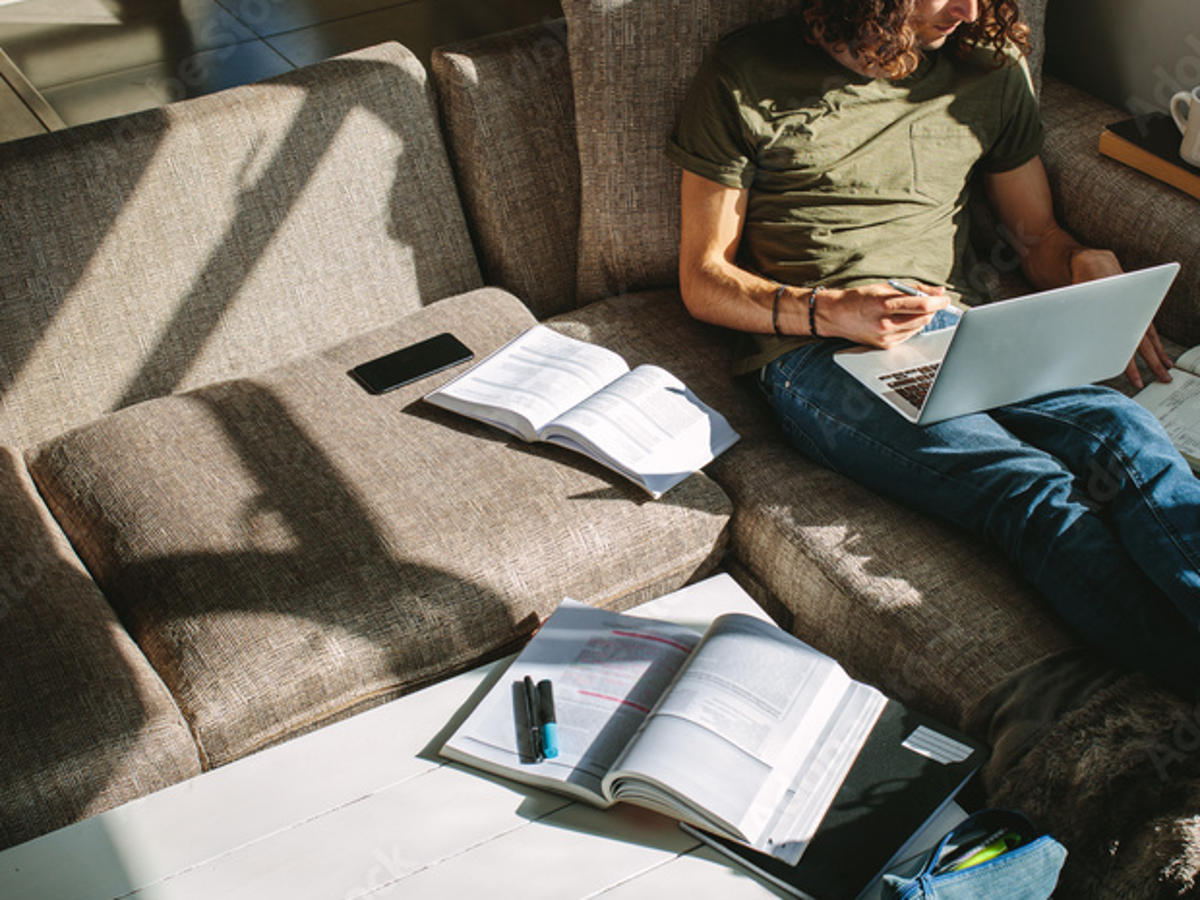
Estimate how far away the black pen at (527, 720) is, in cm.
157.0
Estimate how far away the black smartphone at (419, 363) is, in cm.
215.6
